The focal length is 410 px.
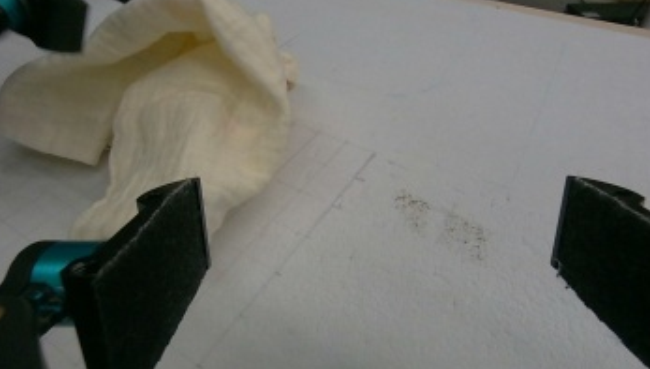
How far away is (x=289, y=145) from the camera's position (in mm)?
246

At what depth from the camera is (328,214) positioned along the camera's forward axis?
20.5 cm

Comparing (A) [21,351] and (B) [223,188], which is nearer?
(A) [21,351]

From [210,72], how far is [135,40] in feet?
0.140

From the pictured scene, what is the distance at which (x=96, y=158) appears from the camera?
233 millimetres

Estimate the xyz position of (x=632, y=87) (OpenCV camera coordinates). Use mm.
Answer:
(221, -70, 283)

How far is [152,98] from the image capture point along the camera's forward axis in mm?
198

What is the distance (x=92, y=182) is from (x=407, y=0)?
333 millimetres

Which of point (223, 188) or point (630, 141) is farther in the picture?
point (630, 141)

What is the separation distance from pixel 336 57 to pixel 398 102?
3.03 inches

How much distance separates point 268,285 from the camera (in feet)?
0.581

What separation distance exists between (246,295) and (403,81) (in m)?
0.194

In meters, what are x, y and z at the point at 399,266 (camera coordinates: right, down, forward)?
(0.034, 0.037, 0.182)

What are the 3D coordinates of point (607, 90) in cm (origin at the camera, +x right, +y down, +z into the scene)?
(20.0, -6.6, 28.0)

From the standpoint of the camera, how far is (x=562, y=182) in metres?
0.216

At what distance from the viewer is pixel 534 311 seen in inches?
6.45

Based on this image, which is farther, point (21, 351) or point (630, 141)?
point (630, 141)

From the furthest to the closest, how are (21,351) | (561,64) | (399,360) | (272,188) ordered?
(561,64)
(272,188)
(399,360)
(21,351)

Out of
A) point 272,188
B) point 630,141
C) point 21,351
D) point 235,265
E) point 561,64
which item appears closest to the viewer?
point 21,351

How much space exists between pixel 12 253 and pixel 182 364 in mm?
107

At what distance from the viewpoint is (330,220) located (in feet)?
0.664

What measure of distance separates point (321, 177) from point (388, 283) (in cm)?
7.4

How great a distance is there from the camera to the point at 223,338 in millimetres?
161
